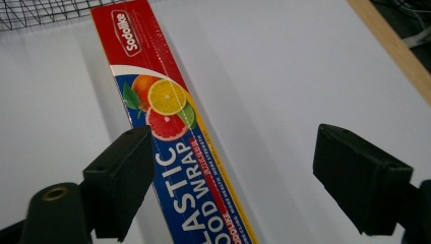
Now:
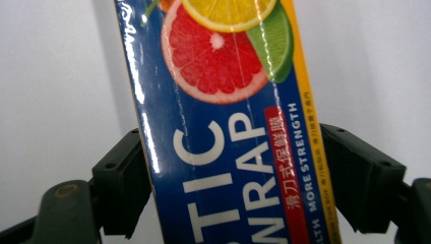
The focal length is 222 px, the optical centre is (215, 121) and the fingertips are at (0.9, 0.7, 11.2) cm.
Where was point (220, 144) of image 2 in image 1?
[174, 155]
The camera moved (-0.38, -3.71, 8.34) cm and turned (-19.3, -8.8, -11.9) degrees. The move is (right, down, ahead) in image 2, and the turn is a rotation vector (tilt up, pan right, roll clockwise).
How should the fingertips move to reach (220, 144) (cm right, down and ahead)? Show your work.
In image 1: (174, 155)
Lens distortion: small
Without the rotation = (174, 155) rotated by (19.3, 8.8, 11.9) degrees = (210, 74)
Parallax in y = 74 - 144 = -70 px
Pixels from centre = 74 - 121 = -47 px
Depth = (focal length × move down - pixels from centre × move ahead) / parallax = (222 × (-3.71) - (-47) × 8.34) / (-70) = (-823.62 - (-391.98)) / (-70) = -431.64 / (-70) = 6.2 cm
Right of the camera = (x - centre x) × depth / focal length = (220 - 215) × 6.2 / 222 = 0.1 cm
Down from the camera = (y - centre y) × depth / focal length = (144 - 121) × 6.2 / 222 = 0.6 cm
From the fingertips = (right, down, depth) - fingertips = (0.1, 0.6, 6.2) - (0.9, 0.7, 11.2) = (-0.8, -0.1, -5.0) cm
Between the fingers? maybe
